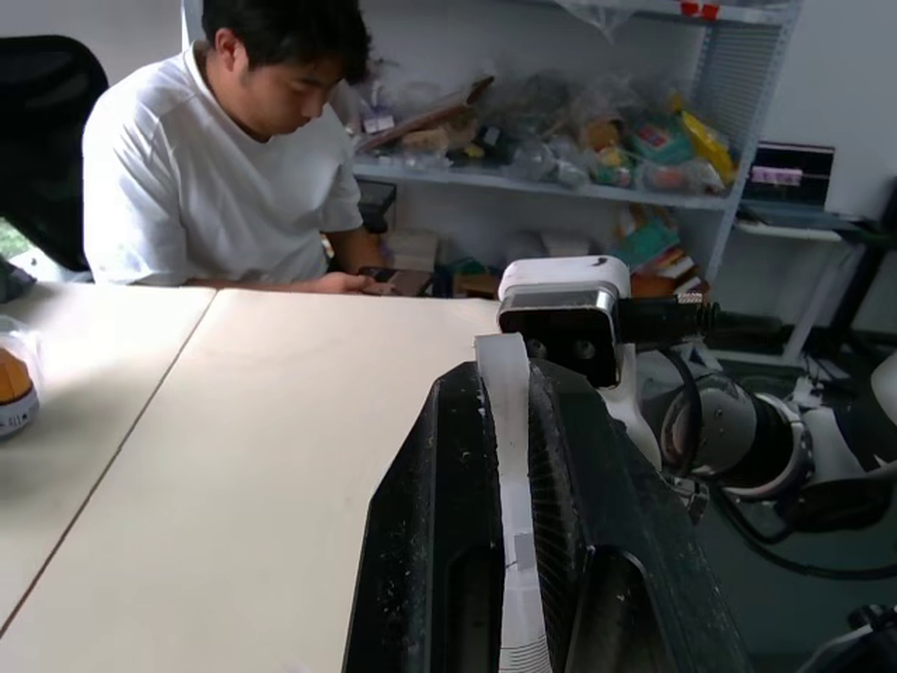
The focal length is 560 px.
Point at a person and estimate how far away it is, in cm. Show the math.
Position in the image: (223, 170)
Edge pixels: (83, 147), (351, 147)
Size in pixels = 351 − 83 = 268 px
Physical size ≈ 42.1 cm
Depth = focal length × physical size ÷ size in pixels = 560 × 42.1 ÷ 268 = 88.0 cm
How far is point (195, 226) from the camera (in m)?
0.86
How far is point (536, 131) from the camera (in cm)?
160.9
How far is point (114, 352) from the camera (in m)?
0.55
